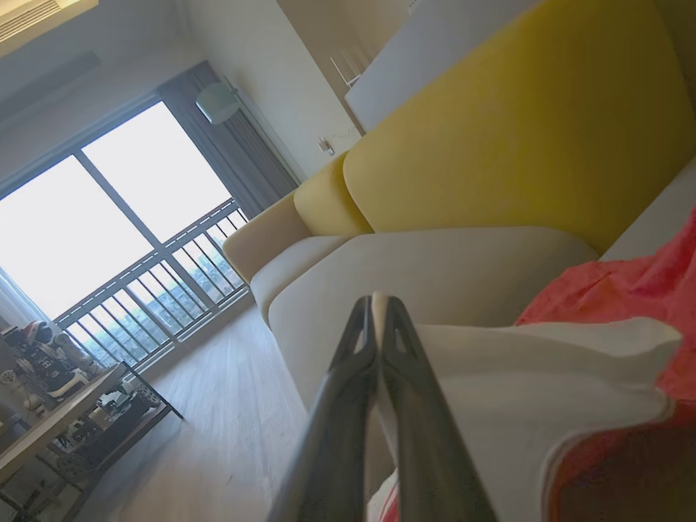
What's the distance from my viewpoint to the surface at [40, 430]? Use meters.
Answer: 1.67 meters
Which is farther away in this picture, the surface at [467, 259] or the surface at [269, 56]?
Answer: the surface at [269, 56]
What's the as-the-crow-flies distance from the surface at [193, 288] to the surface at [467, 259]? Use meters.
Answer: 3.49 meters
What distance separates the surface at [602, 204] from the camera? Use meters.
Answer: 0.59 meters
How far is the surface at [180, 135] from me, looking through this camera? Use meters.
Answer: 3.55 meters
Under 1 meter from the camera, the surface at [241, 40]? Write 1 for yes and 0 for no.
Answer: 0
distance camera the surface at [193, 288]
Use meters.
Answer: 3.68 meters
